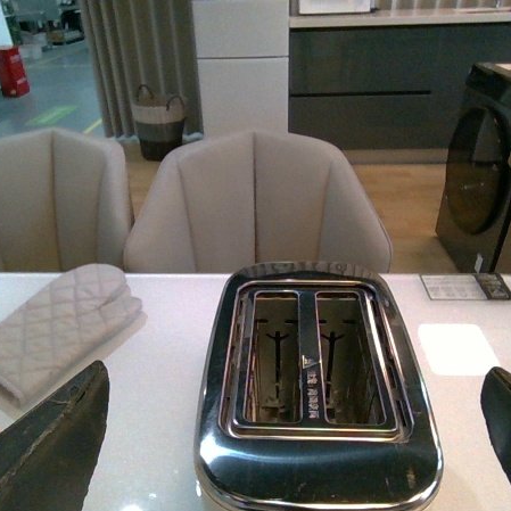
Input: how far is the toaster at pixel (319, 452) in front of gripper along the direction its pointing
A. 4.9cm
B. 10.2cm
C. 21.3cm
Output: B
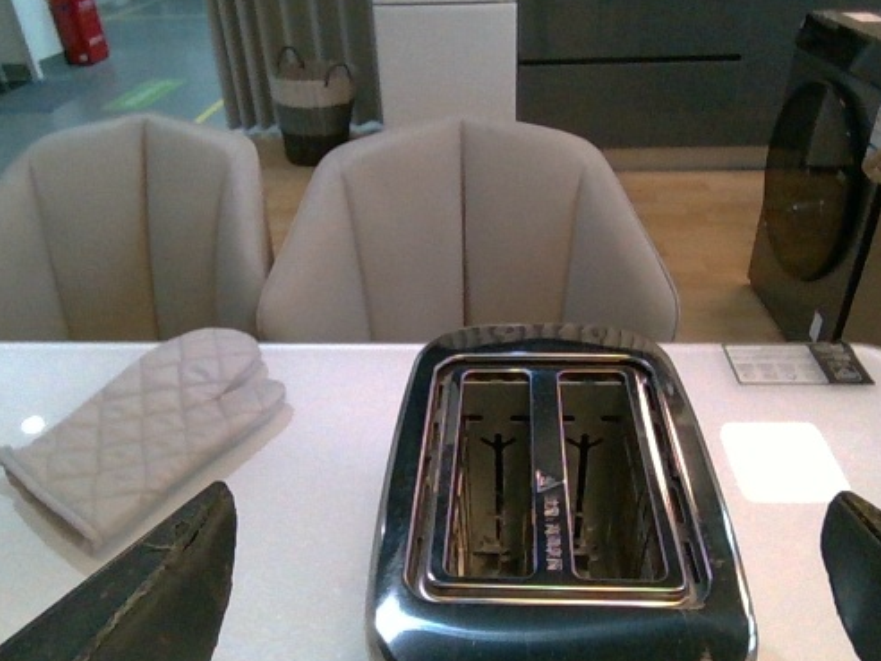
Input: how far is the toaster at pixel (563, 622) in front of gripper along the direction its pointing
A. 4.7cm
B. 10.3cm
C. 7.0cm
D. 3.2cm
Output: B
